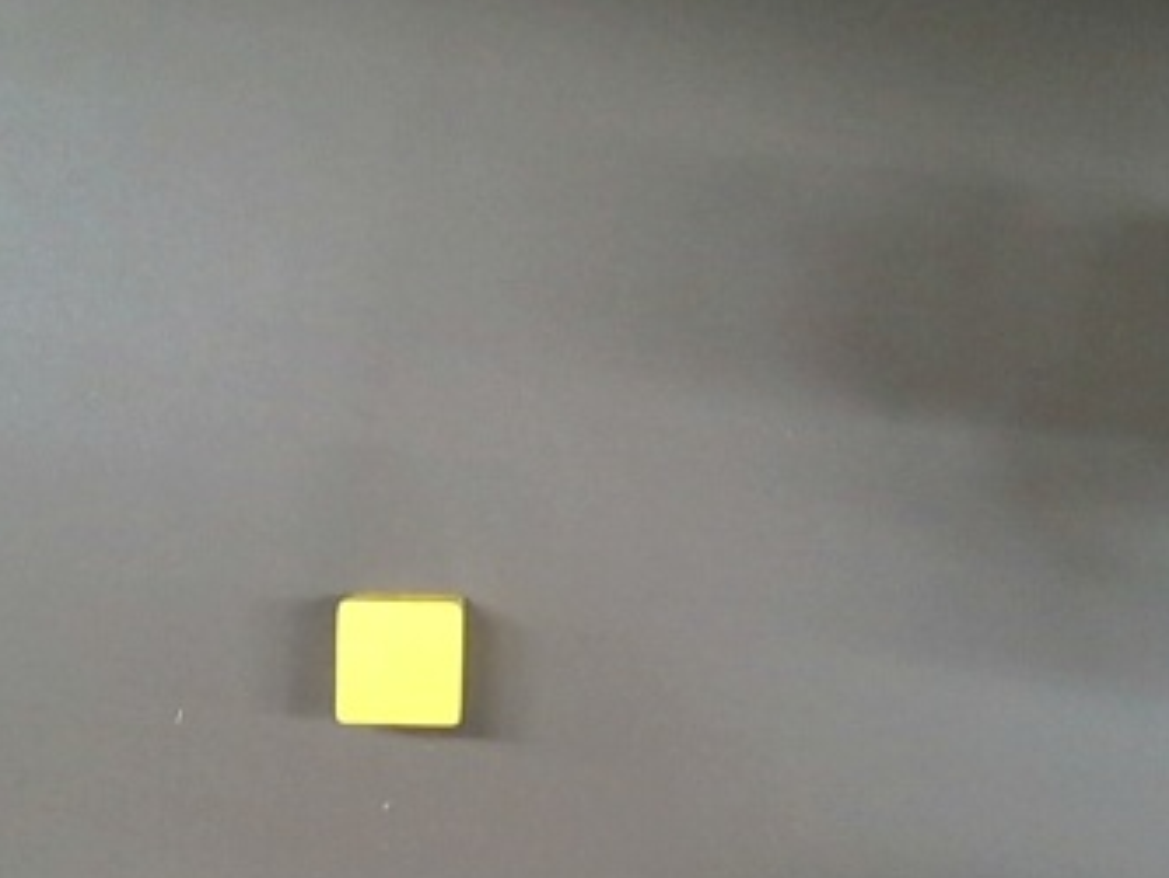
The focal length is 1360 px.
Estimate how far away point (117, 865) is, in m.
0.597
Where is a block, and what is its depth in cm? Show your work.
Location: (397, 666)
Opposite edges: (334, 657), (471, 664)
Size in the image = sqrt((471 - 334)^2 + (664 - 657)^2) = 137 px
Real size ≈ 5.4 cm
Distance = focal length * real size / size in the image = 1360 * 5.4 / 137 = 53.6 cm
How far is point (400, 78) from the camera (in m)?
0.564
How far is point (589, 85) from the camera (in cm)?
56.0
